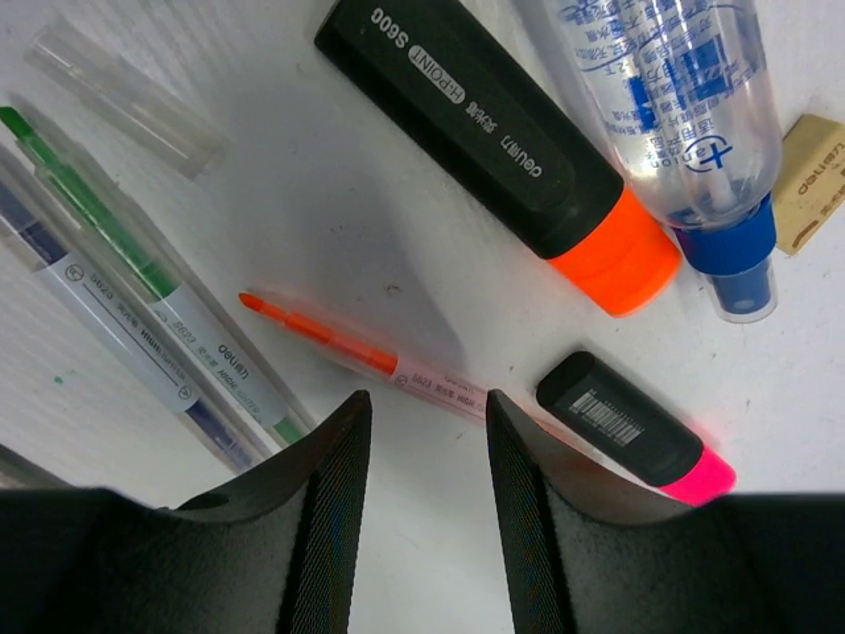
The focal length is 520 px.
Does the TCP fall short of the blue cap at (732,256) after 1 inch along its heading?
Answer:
no
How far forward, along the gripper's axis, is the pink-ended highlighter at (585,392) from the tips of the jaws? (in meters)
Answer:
About 0.008 meters along the axis.
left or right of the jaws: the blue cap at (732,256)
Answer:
Right, as far as I can tell.
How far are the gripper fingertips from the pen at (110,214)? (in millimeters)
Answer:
89 millimeters, roughly.
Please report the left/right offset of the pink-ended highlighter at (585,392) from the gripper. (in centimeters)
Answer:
5.0 centimeters to the right, more or less.
